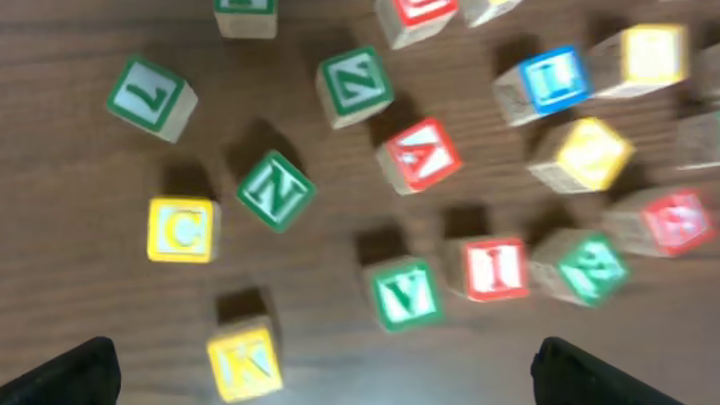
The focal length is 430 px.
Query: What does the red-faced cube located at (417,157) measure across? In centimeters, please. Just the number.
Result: 3.6
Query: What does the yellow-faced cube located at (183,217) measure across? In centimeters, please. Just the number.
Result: 3.2
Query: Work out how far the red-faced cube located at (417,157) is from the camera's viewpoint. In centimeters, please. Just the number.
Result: 21.8
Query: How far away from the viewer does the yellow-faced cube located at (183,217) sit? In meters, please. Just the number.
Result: 0.207
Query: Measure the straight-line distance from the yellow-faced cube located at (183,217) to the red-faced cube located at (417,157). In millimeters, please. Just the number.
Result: 119
